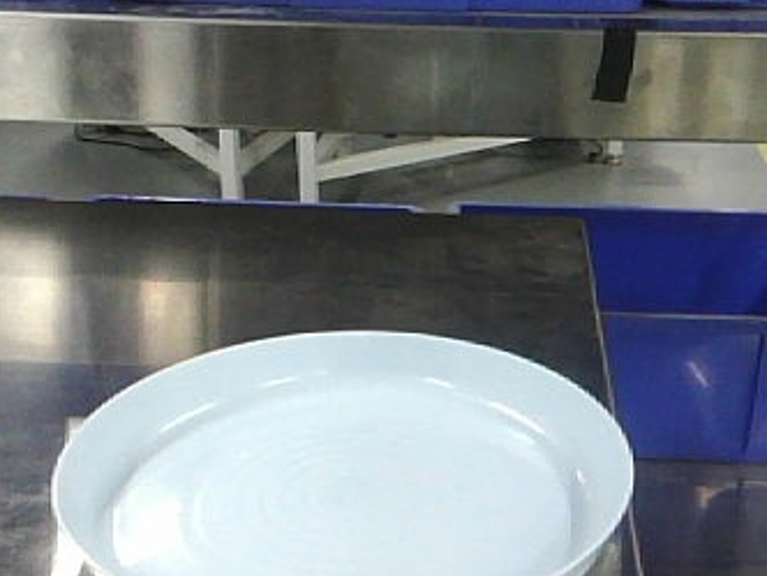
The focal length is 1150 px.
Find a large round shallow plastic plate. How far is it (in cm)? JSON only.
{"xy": [264, 473], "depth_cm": 39.3}
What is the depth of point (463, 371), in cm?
44.1
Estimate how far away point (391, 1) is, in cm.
74.5
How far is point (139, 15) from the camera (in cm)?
61.8
